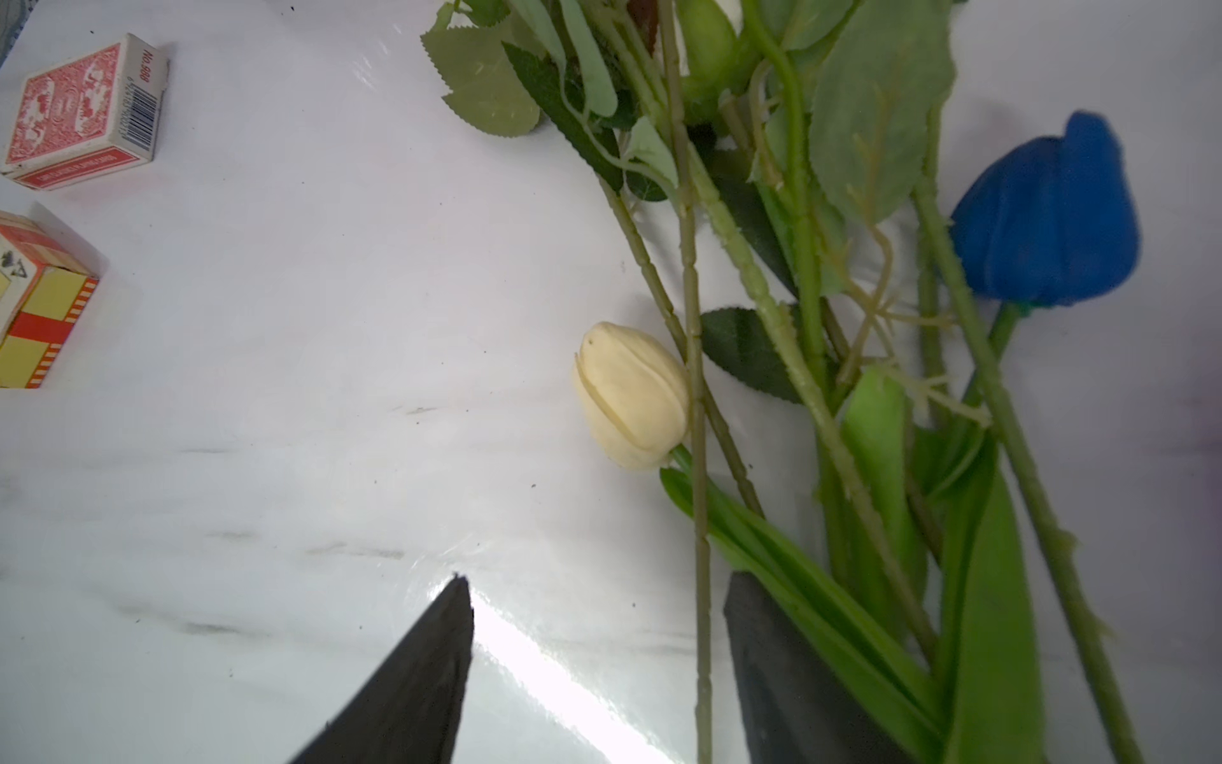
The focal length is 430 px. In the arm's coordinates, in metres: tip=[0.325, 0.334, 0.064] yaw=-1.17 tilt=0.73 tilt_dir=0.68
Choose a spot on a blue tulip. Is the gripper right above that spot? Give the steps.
Blue tulip: at (1046, 237)
Where the gripper would land: (634, 566)
Error right in the picture ≈ 0.106 m
Error up in the picture ≈ 0.079 m
Picture right, in the arm's axes = (cos(yaw), sin(yaw)) = (cos(-1.17), sin(-1.17)) = (0.390, -0.921)
Picture up, in the arm's axes = (-sin(yaw), cos(yaw)) = (0.921, 0.390)
Move = error right × picture right + error up × picture up = 0.106 × (0.390, -0.921) + 0.079 × (0.921, 0.390) = (0.114, -0.067) m
New position = tip + move = (0.325, 0.334) + (0.114, -0.067) = (0.439, 0.267) m
Length of the move = √(0.114² + (-0.067)²) = 0.132 m
Lined up (within 0.02 m)? 0.132 ≥ 0.02, so no
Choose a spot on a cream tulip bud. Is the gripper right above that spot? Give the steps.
Cream tulip bud: at (630, 380)
Where the gripper would land: (634, 566)
Error right in the picture ≈ 0.005 m
Error up in the picture ≈ 0.051 m
Picture right, in the arm's axes = (cos(yaw), sin(yaw)) = (cos(-1.17), sin(-1.17)) = (0.390, -0.921)
Picture up, in the arm's axes = (-sin(yaw), cos(yaw)) = (0.921, 0.390)
Move = error right × picture right + error up × picture up = 0.005 × (0.390, -0.921) + 0.051 × (0.921, 0.390) = (0.049, 0.015) m
New position = tip + move = (0.325, 0.334) + (0.049, 0.015) = (0.374, 0.349) m
Length of the move = √(0.049² + 0.015²) = 0.051 m
Lined up (within 0.02 m)? 0.051 ≥ 0.02, so no
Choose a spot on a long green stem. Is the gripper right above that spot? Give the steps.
Long green stem: at (1084, 627)
Where the gripper would land: (634, 566)
Error right in the picture ≈ 0.110 m
Error up in the picture ≈ -0.005 m
Picture right, in the arm's axes = (cos(yaw), sin(yaw)) = (cos(-1.17), sin(-1.17)) = (0.390, -0.921)
Picture up, in the arm's axes = (-sin(yaw), cos(yaw)) = (0.921, 0.390)
Move = error right × picture right + error up × picture up = 0.110 × (0.390, -0.921) + (-0.005) × (0.921, 0.390) = (0.038, -0.103) m
New position = tip + move = (0.325, 0.334) + (0.038, -0.103) = (0.363, 0.231) m
Length of the move = √(0.038² + (-0.103)²) = 0.110 m
Lined up (within 0.02 m)? 0.110 ≥ 0.02, so no
